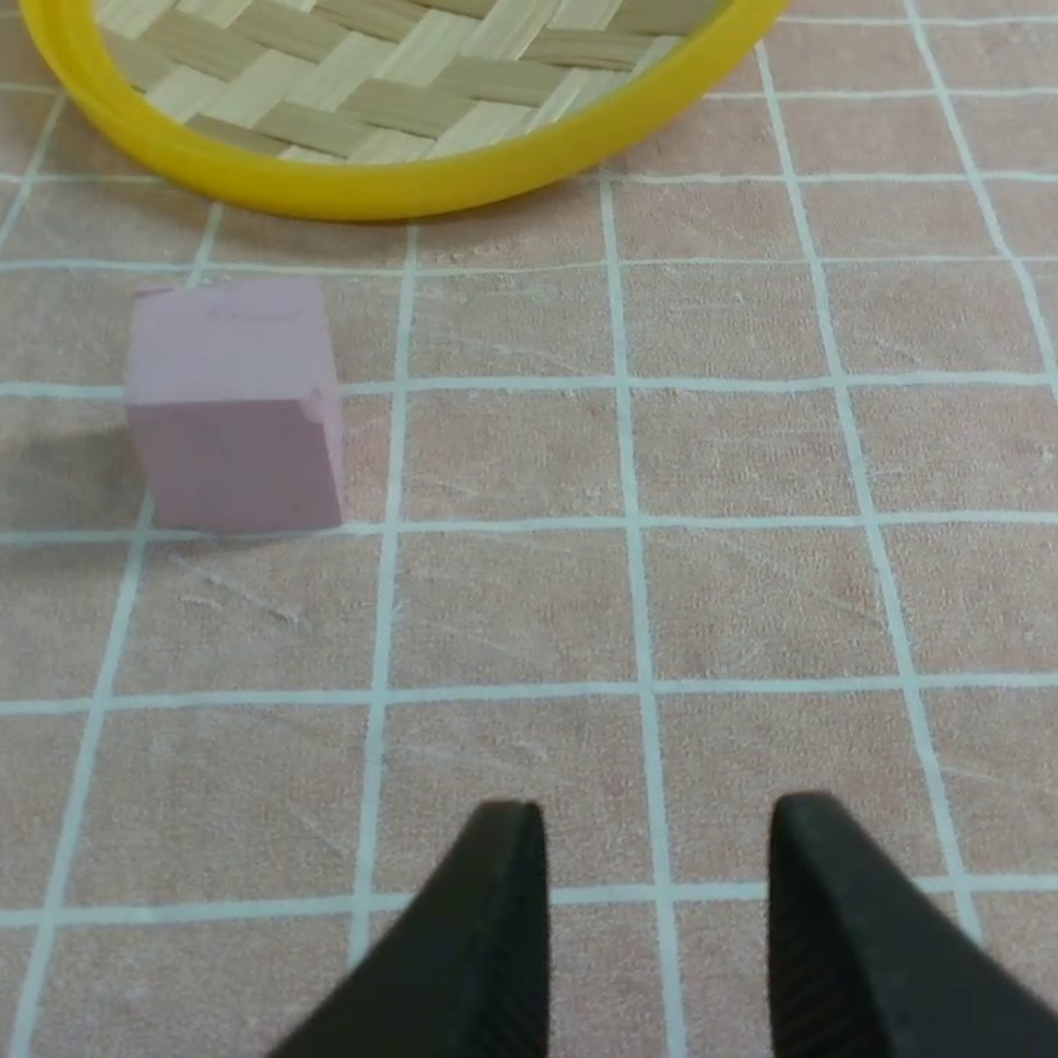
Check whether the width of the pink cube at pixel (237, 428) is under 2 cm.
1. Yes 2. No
2. No
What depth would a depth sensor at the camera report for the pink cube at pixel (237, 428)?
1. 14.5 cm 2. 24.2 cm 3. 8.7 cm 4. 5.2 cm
2. 24.2 cm
